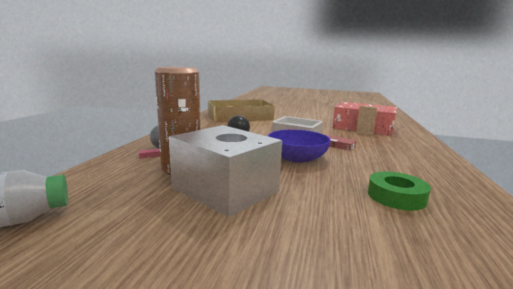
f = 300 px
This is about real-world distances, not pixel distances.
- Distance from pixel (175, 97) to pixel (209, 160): 104 millimeters
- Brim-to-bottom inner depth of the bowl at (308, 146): 28 millimeters
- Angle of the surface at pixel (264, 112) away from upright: 0°
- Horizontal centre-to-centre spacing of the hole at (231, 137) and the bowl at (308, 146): 153 millimeters
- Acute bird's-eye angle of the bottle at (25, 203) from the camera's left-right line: 27°
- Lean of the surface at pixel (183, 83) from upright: 0°
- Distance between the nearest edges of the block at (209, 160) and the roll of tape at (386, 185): 104 millimeters
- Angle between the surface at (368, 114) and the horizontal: 90°
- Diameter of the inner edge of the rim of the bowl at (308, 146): 92 millimeters
